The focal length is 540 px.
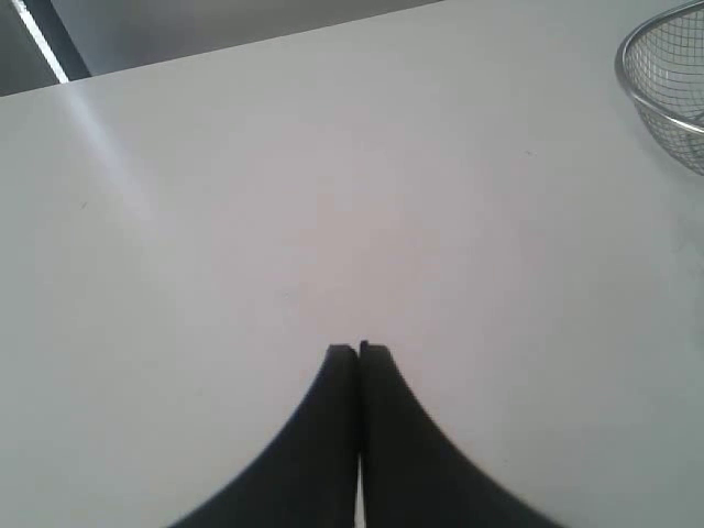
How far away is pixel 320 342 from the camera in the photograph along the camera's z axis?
0.298m

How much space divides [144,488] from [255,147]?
30.6cm

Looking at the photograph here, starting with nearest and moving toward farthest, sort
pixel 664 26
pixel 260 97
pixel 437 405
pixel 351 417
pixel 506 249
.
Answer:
pixel 351 417, pixel 437 405, pixel 506 249, pixel 664 26, pixel 260 97

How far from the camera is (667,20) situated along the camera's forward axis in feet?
1.276

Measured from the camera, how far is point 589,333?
270 mm

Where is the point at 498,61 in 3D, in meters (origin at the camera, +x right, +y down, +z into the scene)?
(0.143, -0.172, 0.525)

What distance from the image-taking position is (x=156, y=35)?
2.964 feet

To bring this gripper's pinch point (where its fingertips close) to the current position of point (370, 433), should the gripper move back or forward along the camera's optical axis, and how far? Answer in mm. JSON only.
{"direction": "back", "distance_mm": 35}

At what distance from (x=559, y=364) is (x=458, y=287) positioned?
7.0 centimetres

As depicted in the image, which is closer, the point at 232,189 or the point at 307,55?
the point at 232,189

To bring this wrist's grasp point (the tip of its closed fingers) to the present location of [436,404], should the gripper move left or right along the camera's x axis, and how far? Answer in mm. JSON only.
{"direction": "right", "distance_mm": 39}

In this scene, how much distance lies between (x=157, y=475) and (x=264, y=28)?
2.532 feet

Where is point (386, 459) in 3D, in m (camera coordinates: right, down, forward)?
(0.005, 0.030, 0.075)

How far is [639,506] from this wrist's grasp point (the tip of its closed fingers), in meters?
0.155

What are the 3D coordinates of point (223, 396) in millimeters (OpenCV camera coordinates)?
(-66, 82, 283)

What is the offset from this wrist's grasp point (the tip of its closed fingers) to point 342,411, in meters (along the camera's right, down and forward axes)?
(-0.003, -0.004, -0.032)

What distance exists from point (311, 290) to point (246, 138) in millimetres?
226

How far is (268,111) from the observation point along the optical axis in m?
0.539

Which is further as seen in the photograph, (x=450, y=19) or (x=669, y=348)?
(x=450, y=19)

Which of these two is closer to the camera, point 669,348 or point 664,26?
point 669,348

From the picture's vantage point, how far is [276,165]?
17.92 inches

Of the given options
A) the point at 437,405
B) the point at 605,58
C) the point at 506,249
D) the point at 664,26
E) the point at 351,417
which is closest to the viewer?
the point at 351,417

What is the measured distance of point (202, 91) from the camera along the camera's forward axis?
1.999 feet

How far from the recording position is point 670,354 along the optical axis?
0.253 meters

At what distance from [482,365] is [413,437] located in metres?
0.198

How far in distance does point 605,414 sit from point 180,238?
29.7 centimetres

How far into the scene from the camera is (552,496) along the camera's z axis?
8.50 inches
